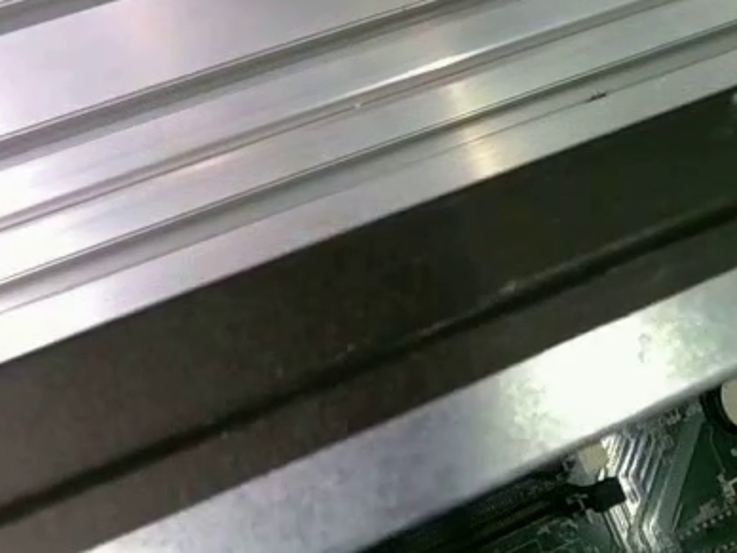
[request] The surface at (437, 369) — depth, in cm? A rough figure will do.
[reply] Approximately 5cm
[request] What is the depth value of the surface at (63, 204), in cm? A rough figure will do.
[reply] Approximately 21cm
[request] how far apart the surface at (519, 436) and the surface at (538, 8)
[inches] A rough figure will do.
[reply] Approximately 9in
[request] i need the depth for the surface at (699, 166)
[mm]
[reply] Approximately 51mm
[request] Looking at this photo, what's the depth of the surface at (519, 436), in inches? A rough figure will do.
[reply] Approximately 2in
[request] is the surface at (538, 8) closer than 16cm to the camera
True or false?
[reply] False
